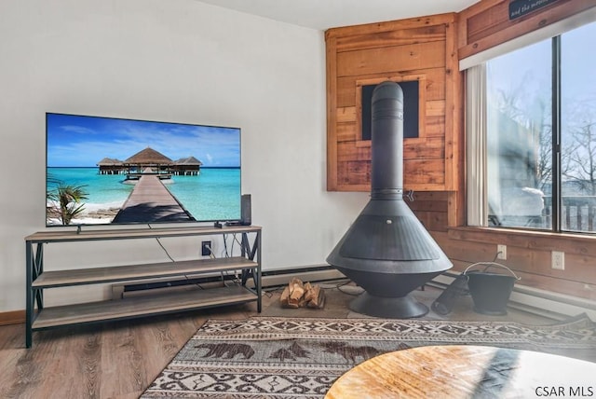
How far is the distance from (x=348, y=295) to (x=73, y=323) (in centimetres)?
200

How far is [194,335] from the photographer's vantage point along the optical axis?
7.34ft

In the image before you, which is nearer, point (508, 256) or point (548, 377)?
point (548, 377)

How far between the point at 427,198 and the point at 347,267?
145cm

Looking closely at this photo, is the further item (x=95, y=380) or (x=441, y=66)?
(x=441, y=66)

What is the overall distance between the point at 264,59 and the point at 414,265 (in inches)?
87.6

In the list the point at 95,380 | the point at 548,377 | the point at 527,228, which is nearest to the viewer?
the point at 548,377

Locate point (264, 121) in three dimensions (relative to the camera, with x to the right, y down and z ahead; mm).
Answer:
(-304, -716, 3328)

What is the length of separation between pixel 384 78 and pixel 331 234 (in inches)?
61.8

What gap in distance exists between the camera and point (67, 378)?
172cm

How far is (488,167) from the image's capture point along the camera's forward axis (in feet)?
10.0

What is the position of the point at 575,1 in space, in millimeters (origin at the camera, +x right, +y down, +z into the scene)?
(1802, -1283, 2344)

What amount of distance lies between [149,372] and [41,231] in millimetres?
1379

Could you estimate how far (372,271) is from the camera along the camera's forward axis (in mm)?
2441

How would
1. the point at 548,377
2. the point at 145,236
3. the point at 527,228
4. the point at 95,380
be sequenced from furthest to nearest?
the point at 527,228
the point at 145,236
the point at 95,380
the point at 548,377

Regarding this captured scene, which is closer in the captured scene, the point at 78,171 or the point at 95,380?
the point at 95,380

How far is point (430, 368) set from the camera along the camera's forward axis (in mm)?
997

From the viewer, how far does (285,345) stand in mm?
2068

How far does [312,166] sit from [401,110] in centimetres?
111

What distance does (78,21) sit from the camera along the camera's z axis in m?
2.62

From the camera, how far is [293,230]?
11.4ft

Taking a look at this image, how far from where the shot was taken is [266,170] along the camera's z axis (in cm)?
333

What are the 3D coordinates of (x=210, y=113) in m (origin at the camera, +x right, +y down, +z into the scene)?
(-0.74, -0.73, 3.07)
